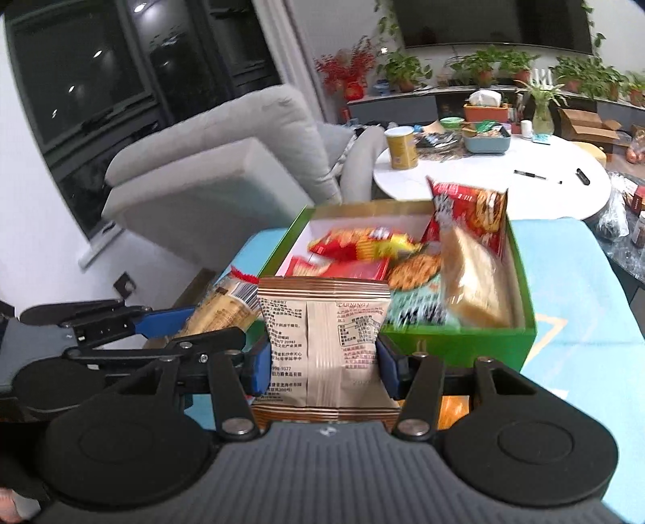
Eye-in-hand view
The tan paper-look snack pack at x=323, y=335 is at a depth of 130 millimetres.
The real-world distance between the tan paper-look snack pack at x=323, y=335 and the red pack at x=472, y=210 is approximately 265 millimetres.
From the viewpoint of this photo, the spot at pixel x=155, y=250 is 1124 millimetres away.
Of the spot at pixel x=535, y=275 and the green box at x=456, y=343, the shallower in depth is the green box at x=456, y=343.
